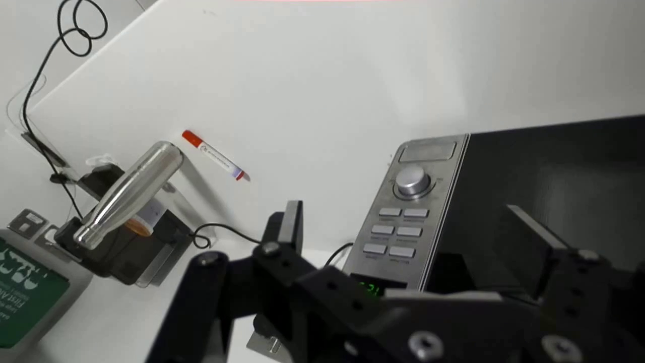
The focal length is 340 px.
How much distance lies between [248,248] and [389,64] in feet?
2.48

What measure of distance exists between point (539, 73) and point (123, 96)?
2.303 feet

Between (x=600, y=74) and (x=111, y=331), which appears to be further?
(x=111, y=331)

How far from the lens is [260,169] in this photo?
657 millimetres

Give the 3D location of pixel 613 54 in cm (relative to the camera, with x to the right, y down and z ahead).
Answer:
(23.3, -10.0, 27.2)

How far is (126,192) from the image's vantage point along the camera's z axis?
26.76 inches

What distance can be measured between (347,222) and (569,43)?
1.469ft

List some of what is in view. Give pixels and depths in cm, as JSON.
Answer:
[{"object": "red marker", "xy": [213, 155], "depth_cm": 68.3}, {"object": "metal bottle", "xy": [133, 194], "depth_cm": 68.6}]

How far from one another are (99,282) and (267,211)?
3.308 ft

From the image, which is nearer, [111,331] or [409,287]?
[409,287]

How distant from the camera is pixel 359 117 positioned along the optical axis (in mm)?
442

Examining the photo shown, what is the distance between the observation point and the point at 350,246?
727 millimetres

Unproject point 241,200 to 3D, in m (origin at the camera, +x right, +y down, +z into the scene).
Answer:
(-0.179, 0.047, 0.811)

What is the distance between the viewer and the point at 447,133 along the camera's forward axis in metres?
0.40

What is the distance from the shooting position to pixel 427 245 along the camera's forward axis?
0.959 feet

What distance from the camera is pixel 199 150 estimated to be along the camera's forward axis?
2.347 ft

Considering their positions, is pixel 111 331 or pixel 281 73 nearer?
pixel 281 73

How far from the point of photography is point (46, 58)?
1.05 metres
